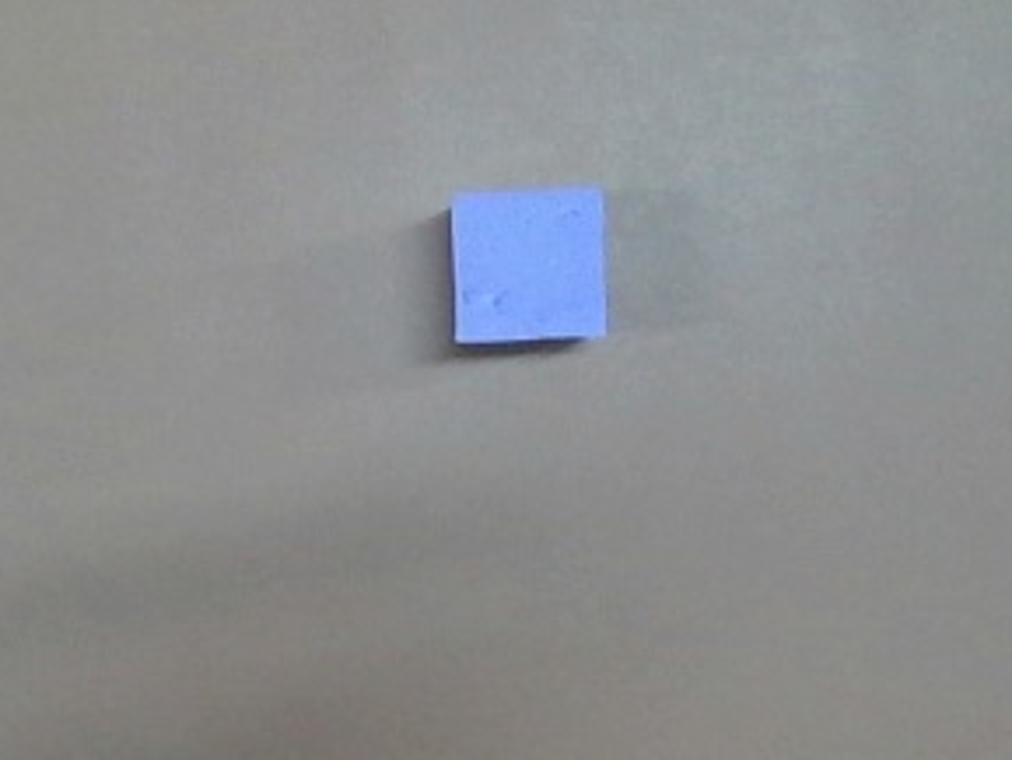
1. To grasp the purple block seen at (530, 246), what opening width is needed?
6 centimeters
